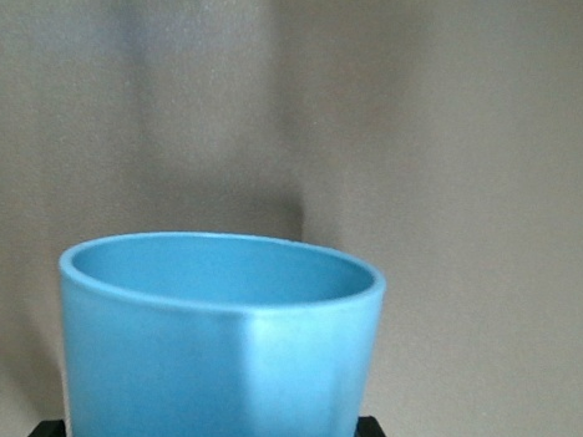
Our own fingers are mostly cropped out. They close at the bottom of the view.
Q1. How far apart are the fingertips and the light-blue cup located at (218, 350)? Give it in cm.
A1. 7.8 cm

